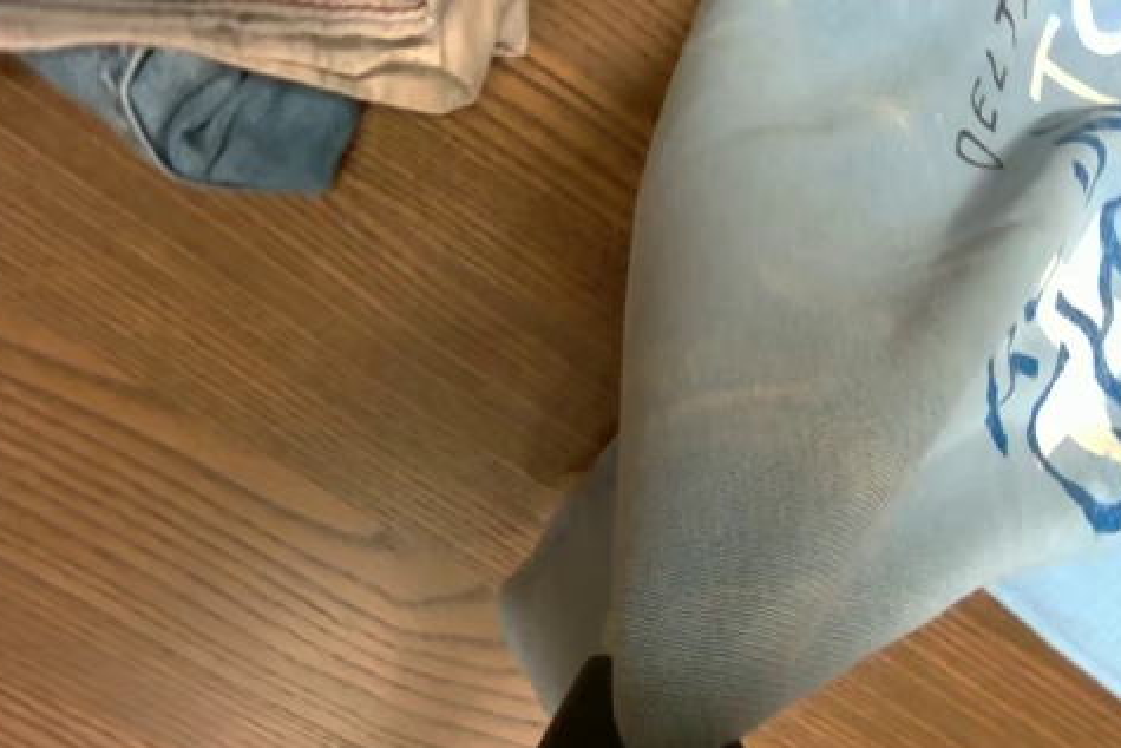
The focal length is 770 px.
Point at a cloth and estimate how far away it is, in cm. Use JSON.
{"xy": [244, 130], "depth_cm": 21.1}
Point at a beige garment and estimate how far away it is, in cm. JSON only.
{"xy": [395, 50], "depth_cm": 19.4}
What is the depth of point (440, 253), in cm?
24.8
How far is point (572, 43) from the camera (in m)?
0.238
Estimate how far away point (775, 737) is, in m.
0.286
